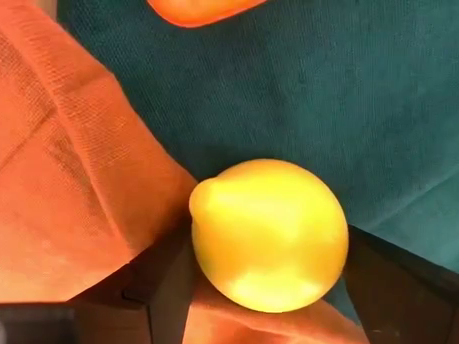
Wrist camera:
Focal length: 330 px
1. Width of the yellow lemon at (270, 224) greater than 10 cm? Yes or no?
no
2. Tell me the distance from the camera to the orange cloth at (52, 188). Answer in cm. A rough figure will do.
approximately 9 cm
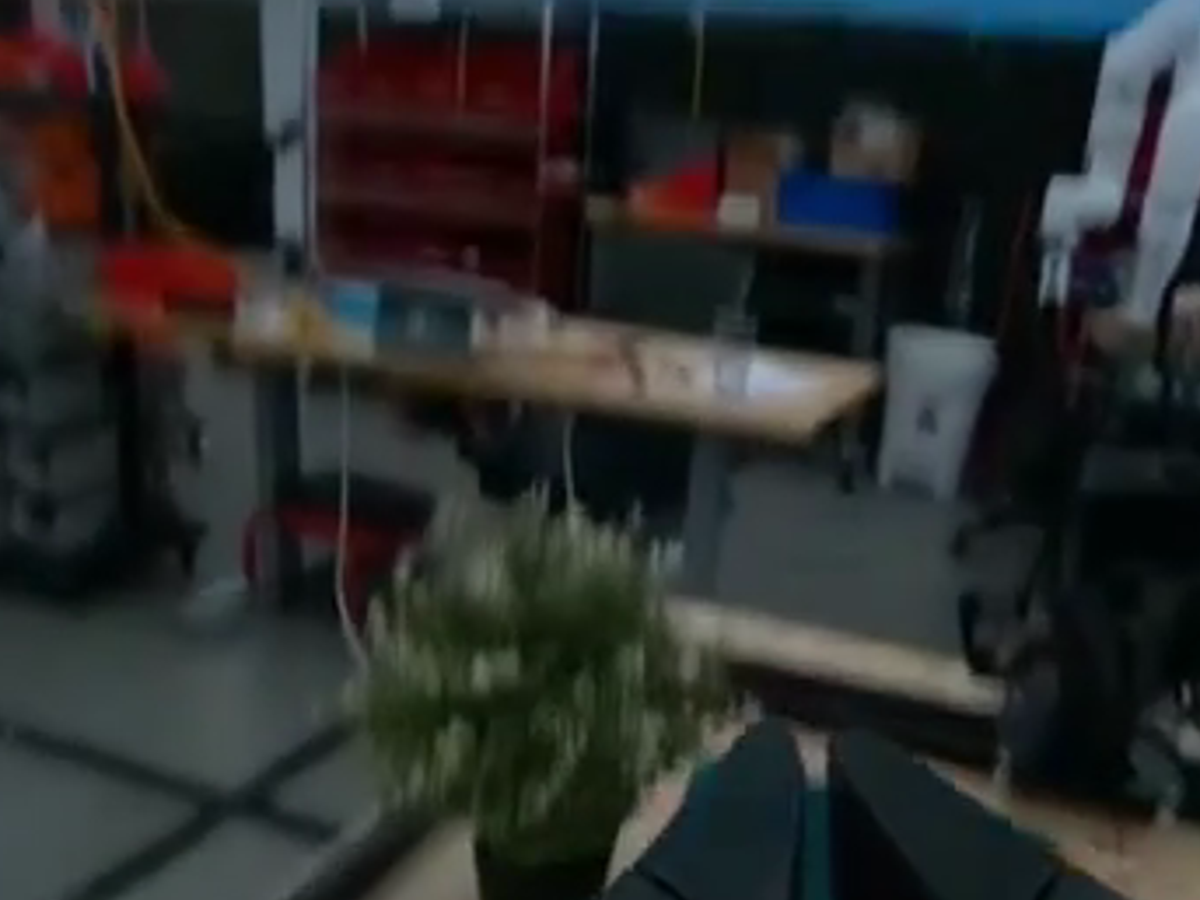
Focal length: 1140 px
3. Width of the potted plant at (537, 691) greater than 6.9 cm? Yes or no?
yes
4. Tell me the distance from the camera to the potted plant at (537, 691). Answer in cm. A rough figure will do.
approximately 50 cm
